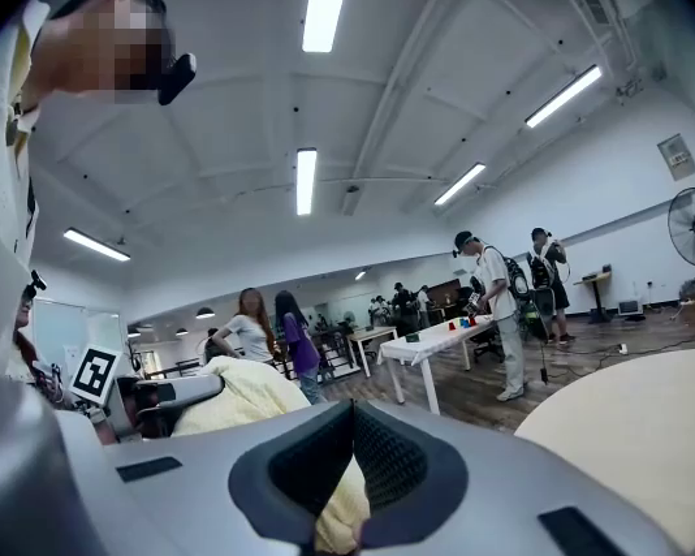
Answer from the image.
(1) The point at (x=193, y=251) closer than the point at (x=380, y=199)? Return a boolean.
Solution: true
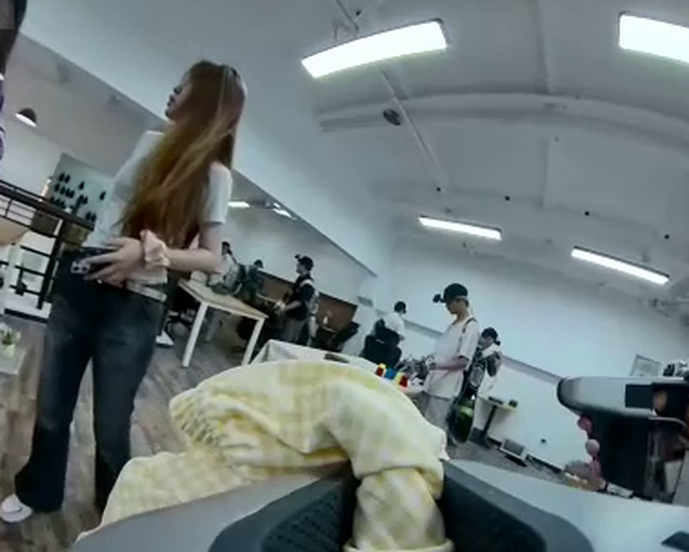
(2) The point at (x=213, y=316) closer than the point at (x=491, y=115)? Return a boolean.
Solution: false
